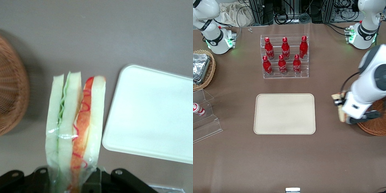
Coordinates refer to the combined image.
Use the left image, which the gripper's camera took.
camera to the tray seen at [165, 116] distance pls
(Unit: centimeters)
46.7cm

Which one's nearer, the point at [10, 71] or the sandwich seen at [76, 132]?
the sandwich seen at [76, 132]

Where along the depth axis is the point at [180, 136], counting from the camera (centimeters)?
48.8cm

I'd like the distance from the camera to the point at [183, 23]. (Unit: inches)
15.8in

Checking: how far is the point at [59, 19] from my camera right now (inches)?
15.1in

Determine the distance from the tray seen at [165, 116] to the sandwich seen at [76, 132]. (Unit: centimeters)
42.4cm

